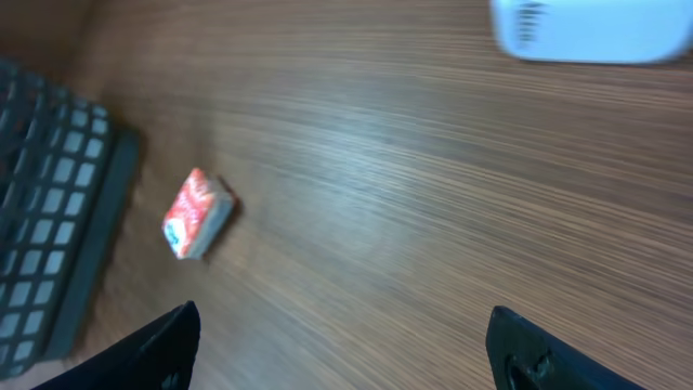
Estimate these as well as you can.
1. How far away from the viewer does the scanner seen at (590, 27) sit?
I'd estimate 18 centimetres.
2. The packet seen at (197, 212), left or right of the fingertips, and how much?
Maybe 14 centimetres to the left.
3. Going by the picture from the wrist, should the gripper shift up or shift down to point at the scanner seen at (590, 27)?
That's a move up.
4. Determine the left-right offset of the scanner seen at (590, 27) from the fingertips.
Around 13 centimetres to the right.
5. Along the gripper's pointing direction, would the packet seen at (197, 212) lie beyond a 37 centimetres advance? Return a boolean.
false
